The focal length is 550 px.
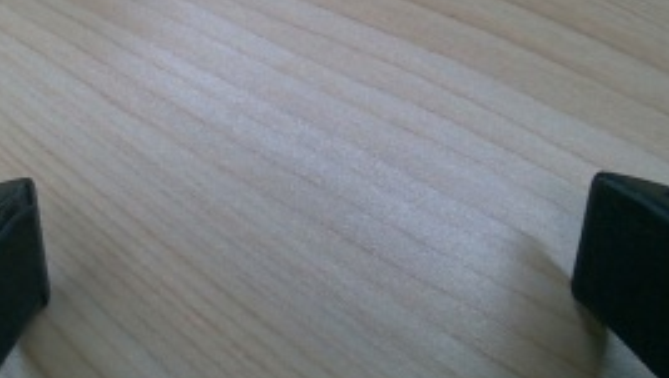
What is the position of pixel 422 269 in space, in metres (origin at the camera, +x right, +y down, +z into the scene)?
(0.015, 0.014, 0.103)

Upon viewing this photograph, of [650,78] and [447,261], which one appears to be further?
[650,78]

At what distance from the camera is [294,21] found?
0.401 feet

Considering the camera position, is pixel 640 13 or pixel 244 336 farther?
pixel 640 13

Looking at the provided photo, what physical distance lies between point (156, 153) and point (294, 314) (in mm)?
41

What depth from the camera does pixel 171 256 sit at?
0.098 m

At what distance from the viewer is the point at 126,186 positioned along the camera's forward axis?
10.2 cm

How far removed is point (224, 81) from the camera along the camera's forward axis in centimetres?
11.4

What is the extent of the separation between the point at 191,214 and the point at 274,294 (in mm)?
22

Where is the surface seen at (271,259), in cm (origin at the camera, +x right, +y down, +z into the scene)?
(-1.2, 1.3, 10.0)

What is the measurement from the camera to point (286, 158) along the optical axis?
0.108m

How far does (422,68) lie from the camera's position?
0.396 ft

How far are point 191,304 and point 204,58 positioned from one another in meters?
0.053

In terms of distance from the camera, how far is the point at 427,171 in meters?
0.111

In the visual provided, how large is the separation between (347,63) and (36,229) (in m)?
0.072

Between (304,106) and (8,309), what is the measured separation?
2.64 inches

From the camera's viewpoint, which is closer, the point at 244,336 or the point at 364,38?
the point at 244,336

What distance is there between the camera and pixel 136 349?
91 mm

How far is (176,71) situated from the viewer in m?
0.113

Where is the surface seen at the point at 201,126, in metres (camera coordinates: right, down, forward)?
(-0.027, -0.013, 0.109)

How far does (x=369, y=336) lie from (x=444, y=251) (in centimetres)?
2.1
